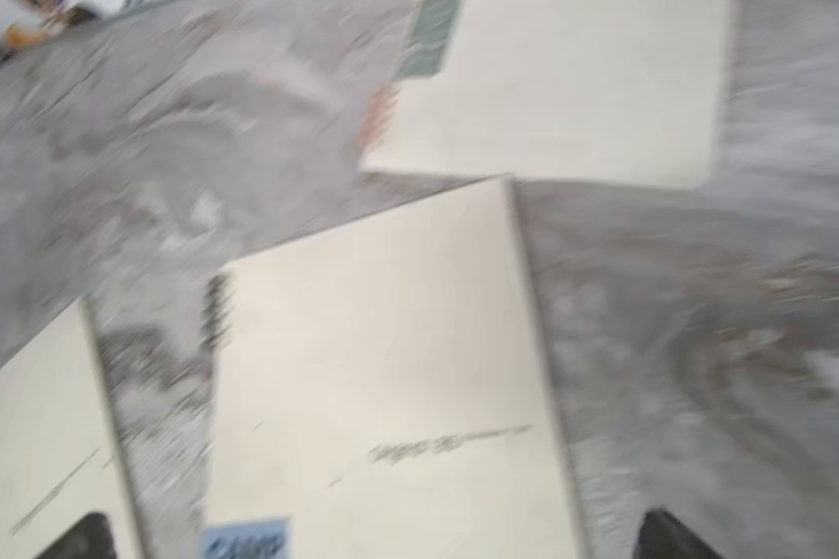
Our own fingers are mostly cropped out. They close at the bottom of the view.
<question>What distance lies between the notebook seen at x=385, y=431 and the tips of the gripper?</question>
<answer>around 16.6 cm</answer>
